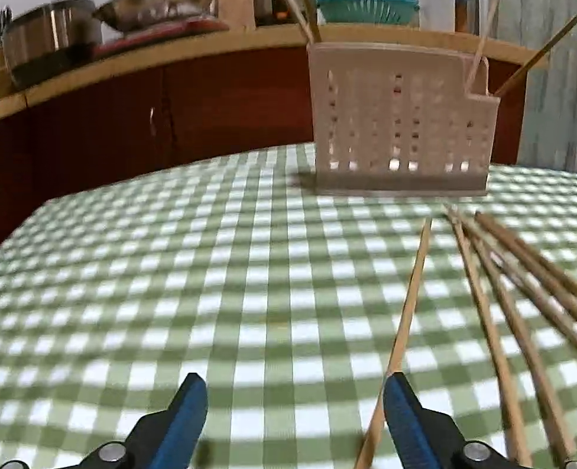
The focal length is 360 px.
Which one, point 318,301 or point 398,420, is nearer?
point 398,420

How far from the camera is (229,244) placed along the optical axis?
11.23 inches

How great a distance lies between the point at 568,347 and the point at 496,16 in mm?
1642

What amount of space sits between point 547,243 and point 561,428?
0.651ft

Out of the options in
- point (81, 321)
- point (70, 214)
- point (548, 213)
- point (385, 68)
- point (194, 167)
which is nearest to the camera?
point (81, 321)

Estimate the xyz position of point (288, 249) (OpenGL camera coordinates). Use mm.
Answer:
(0, -11, -272)

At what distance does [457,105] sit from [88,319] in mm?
348

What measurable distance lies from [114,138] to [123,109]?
2.67 inches

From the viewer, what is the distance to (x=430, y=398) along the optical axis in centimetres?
14.7

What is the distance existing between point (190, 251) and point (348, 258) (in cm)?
12.2

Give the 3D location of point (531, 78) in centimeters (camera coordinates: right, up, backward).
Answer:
(109.8, 77.2, -130.6)

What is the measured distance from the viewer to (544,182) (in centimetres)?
38.9

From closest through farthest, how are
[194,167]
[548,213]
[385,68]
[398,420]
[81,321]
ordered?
[398,420] < [81,321] < [385,68] < [548,213] < [194,167]

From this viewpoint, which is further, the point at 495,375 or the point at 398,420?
the point at 495,375

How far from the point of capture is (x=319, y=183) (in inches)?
13.88

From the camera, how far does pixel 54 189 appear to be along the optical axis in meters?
0.754

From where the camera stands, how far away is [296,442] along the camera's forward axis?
0.135 metres

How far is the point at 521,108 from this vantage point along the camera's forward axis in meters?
0.636

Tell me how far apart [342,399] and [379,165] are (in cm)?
23.6

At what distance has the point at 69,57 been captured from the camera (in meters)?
0.735

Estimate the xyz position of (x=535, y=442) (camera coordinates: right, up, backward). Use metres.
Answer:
(0.113, -0.089, -0.117)

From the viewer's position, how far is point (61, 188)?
0.755m

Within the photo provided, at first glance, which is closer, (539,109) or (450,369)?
(450,369)
